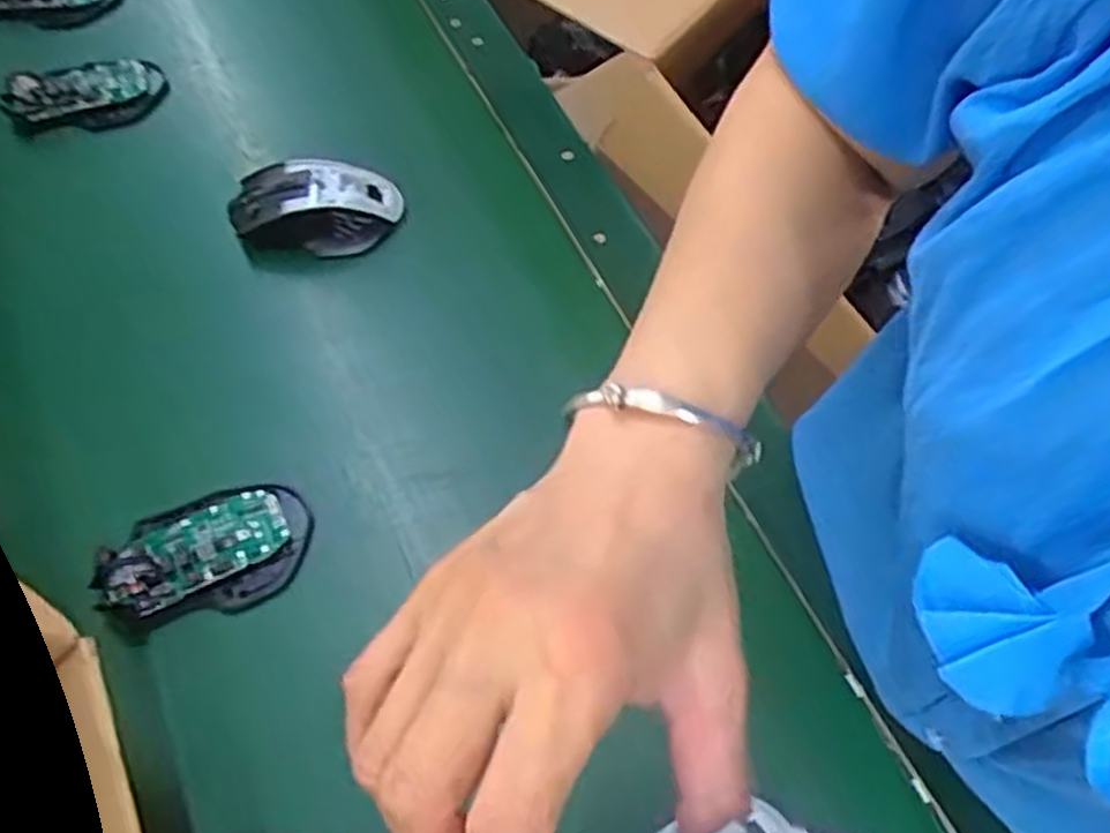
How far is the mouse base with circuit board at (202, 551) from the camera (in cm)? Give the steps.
Edge pixels: (95, 595), (314, 522)
Real span ≈ 13.3 cm
Span in the image = sqrt((314 - 95)^2 + (595 - 522)^2) = 231 px
Focal length ≈ 910 px
Distance from the camera = focal length * real span / span in the image = 910 * 13.3 / 231 = 52.4 cm
